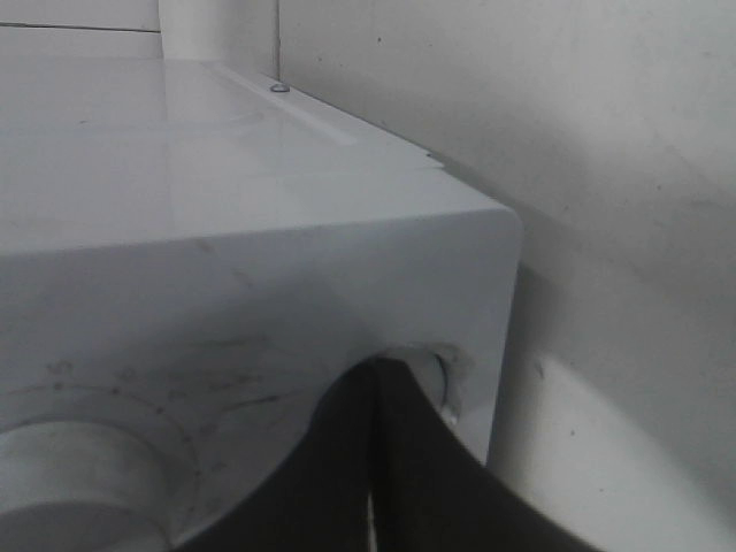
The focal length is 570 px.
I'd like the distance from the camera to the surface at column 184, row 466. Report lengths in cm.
10.6 centimetres.
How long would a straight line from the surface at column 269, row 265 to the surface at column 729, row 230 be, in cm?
7.9 centimetres.
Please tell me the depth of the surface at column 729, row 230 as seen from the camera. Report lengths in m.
0.099 metres.
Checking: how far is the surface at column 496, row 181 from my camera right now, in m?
0.157 metres.
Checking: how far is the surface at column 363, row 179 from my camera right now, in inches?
5.1 inches.
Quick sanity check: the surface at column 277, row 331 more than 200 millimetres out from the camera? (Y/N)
N.
